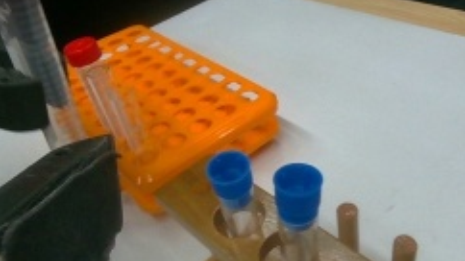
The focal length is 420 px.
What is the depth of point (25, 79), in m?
0.16
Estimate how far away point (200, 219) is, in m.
0.18
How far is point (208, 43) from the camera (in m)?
0.52
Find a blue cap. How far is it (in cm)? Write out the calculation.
Location: (298, 179)
Opposite edges: (297, 164), (297, 229)
Size in pixels = 229 - 164 = 65 px
True size ≈ 2.2 cm
Depth = focal length · true size / size in pixels = 420 · 2.2 / 65 = 14.2 cm
